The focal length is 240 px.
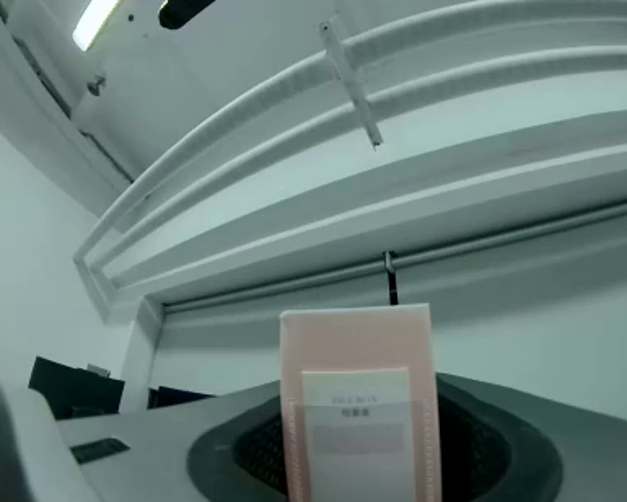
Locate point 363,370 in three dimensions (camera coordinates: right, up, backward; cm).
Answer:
(1.6, -4.2, -7.9)

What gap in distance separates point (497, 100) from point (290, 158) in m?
0.859

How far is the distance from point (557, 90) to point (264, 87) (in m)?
1.117

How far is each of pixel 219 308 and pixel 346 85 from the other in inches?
52.28

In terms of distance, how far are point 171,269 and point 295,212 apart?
1.115 meters

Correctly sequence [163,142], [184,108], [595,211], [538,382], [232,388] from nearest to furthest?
[538,382], [595,211], [232,388], [184,108], [163,142]

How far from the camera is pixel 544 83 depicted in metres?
0.584

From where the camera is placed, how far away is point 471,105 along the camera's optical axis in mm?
686

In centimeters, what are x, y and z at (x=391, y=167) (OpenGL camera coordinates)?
(29.1, 32.9, -88.6)

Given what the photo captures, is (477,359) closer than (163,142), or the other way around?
(477,359)

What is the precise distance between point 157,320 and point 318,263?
4.653 ft

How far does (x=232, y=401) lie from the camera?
0.269 feet

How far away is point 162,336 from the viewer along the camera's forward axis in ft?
5.589

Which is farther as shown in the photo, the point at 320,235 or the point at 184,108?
the point at 184,108

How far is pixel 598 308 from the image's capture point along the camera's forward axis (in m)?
0.444

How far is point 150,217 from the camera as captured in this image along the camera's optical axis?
1344 millimetres

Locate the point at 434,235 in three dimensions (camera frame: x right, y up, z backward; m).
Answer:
(0.456, 0.061, -0.858)

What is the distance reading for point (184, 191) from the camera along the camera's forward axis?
1.182 meters

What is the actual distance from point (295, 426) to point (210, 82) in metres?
2.363

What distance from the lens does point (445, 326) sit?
745 millimetres

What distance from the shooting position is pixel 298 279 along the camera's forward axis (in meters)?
1.191

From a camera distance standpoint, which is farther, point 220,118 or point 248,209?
point 248,209

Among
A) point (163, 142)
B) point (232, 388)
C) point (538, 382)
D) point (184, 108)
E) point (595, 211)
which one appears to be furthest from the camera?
point (163, 142)
